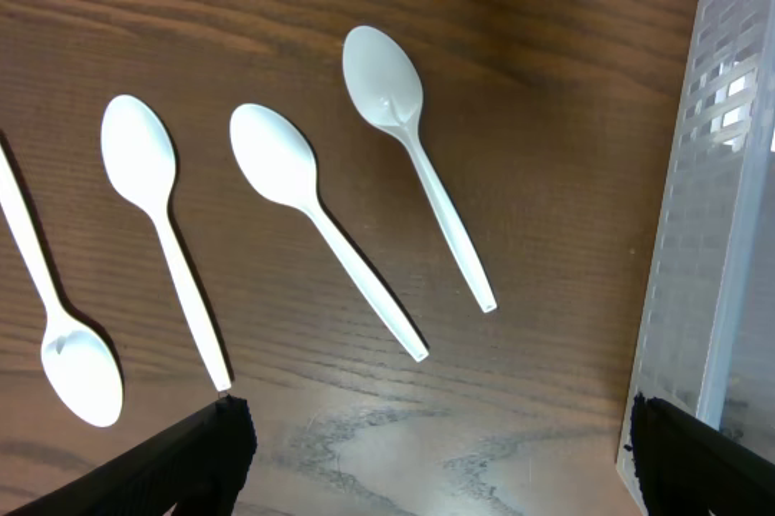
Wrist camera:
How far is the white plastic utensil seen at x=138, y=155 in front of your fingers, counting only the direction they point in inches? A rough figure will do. Around 7 inches
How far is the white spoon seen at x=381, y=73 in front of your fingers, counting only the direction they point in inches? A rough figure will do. Around 8 inches
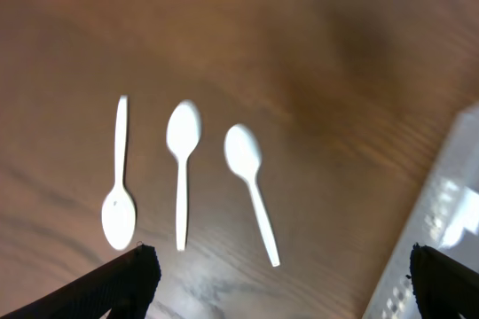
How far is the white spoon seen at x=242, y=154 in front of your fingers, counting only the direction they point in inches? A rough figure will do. Around 9 inches
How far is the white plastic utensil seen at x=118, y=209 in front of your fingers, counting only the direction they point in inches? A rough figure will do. Around 8 inches
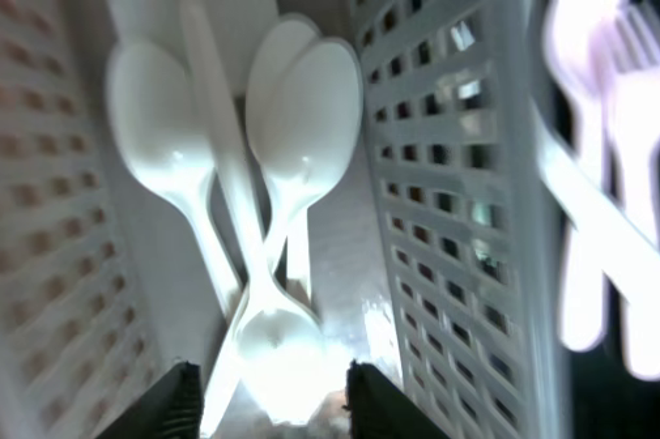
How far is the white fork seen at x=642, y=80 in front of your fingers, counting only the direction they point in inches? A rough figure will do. Around 4 inches
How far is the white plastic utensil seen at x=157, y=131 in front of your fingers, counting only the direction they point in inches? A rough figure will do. Around 4 inches
